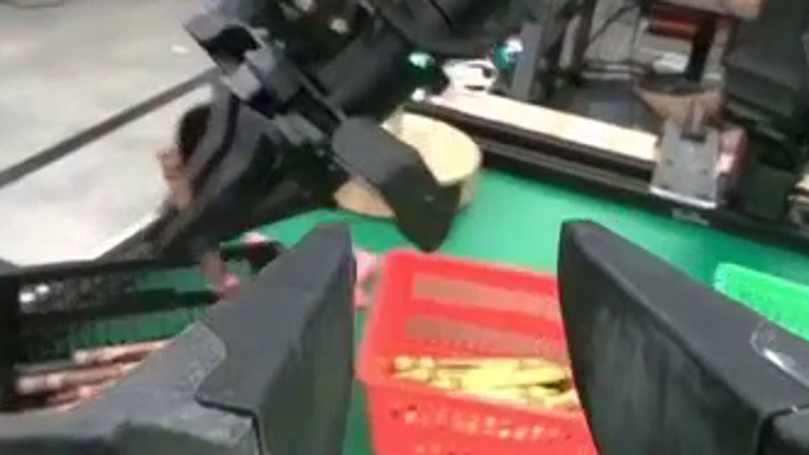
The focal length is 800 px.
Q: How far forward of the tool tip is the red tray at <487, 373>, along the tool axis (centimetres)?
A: I'd say 25.6 cm.
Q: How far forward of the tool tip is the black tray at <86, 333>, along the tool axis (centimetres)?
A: I'd say 24.1 cm.
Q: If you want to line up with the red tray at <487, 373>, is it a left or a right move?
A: Looks like right.
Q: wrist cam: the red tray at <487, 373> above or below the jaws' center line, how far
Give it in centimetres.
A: Looks like 21.5 cm down.
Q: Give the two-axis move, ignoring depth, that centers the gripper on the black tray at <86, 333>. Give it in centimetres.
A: Correction is 16.0 cm left and 18.0 cm down.
